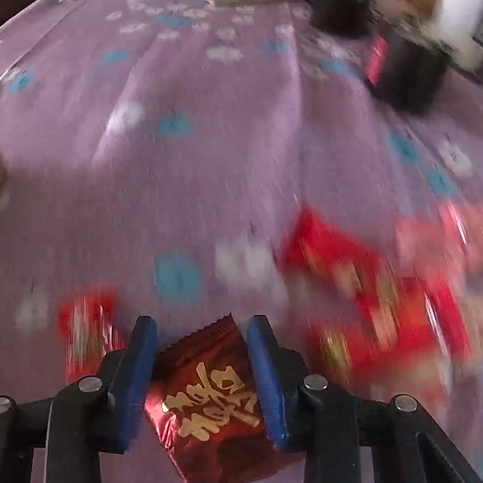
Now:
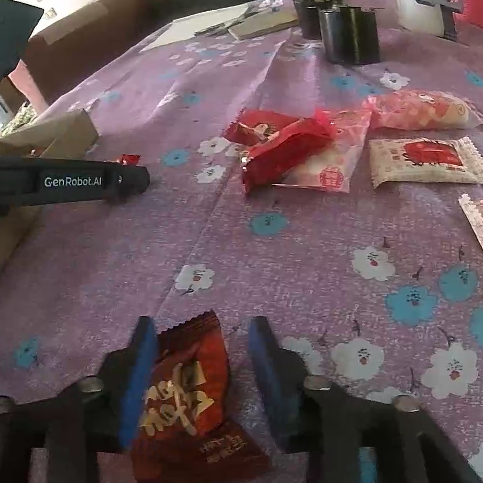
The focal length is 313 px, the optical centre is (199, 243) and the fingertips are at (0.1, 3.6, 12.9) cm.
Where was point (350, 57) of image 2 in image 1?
[403, 98]
